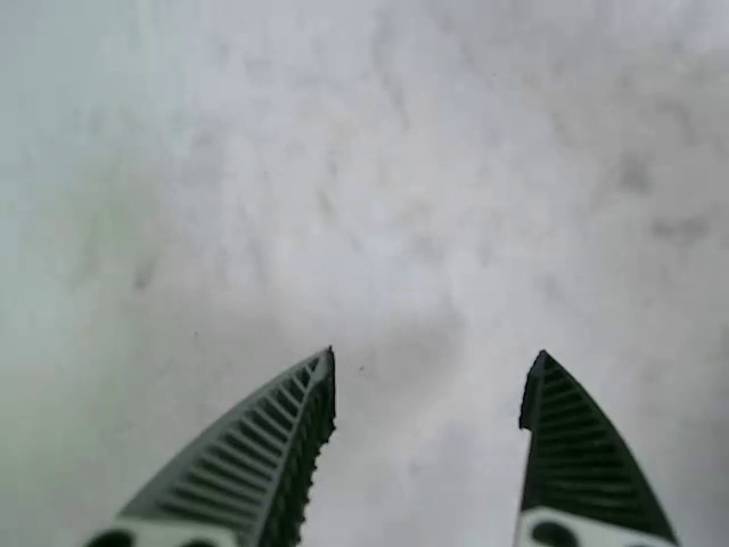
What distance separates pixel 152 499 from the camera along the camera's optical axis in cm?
8.0

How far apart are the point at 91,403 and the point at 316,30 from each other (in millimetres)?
154

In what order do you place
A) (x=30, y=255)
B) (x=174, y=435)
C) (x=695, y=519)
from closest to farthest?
(x=695, y=519)
(x=174, y=435)
(x=30, y=255)

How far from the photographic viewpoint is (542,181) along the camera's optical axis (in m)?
0.16

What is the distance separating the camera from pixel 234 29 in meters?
0.19

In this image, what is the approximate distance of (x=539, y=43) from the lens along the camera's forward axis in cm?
16.3

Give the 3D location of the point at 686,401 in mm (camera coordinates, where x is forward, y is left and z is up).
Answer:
(142, -89, -36)

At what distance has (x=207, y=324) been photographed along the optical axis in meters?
0.18

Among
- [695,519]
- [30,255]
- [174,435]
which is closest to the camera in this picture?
[695,519]

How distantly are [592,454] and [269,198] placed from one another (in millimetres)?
125

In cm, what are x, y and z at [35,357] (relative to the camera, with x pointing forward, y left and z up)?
(19.0, 12.1, -3.1)

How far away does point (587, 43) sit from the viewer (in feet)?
0.53

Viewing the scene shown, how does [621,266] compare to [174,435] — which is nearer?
[621,266]

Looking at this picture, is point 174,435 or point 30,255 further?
point 30,255

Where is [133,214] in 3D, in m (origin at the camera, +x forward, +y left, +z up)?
(0.188, 0.084, 0.021)

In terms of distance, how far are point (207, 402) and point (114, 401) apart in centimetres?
3.6

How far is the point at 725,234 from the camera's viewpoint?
14.5 cm

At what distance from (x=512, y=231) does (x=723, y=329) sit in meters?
0.06

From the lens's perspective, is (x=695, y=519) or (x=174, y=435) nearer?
(x=695, y=519)

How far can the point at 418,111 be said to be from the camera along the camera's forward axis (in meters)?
0.17

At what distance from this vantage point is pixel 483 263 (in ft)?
0.52

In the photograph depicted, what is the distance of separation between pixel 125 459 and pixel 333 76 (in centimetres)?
14.9

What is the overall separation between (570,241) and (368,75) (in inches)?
3.37
